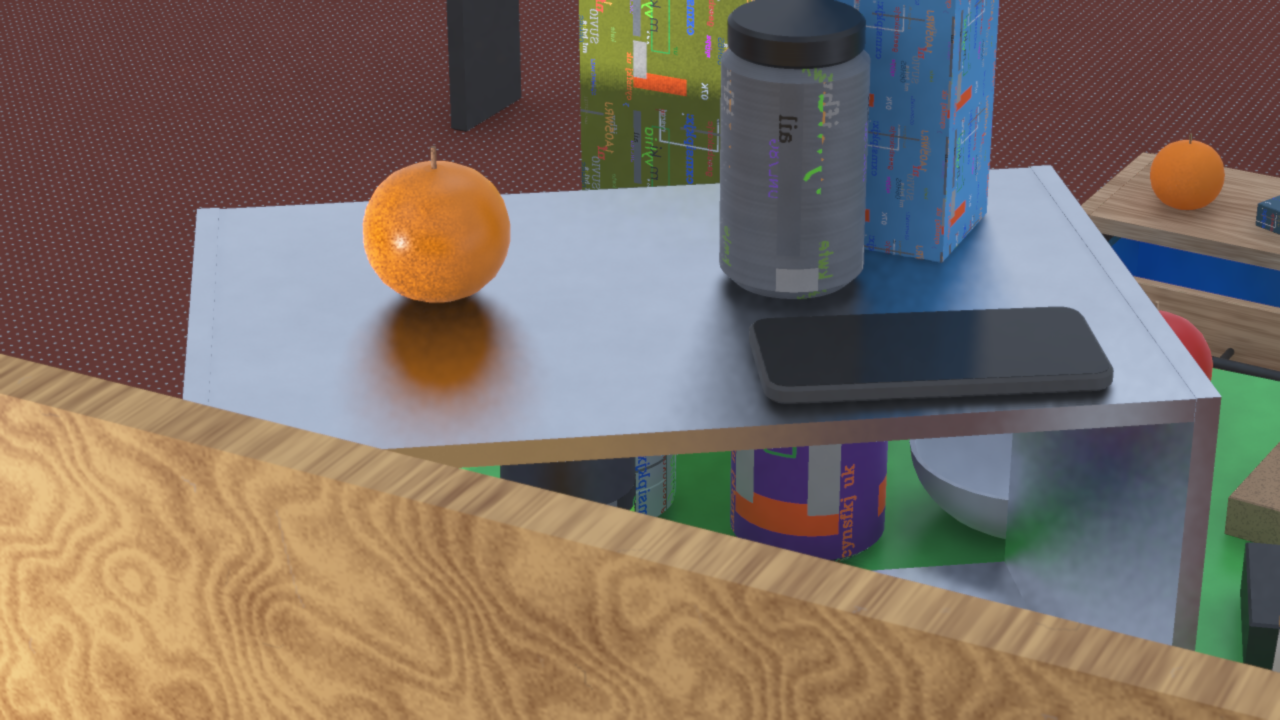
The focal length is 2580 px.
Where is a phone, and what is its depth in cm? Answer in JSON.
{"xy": [927, 355], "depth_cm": 110.3}
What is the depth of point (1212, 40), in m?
5.01
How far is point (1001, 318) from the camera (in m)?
1.14
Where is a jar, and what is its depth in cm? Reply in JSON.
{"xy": [793, 147], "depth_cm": 113.8}
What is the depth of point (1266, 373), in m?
2.41
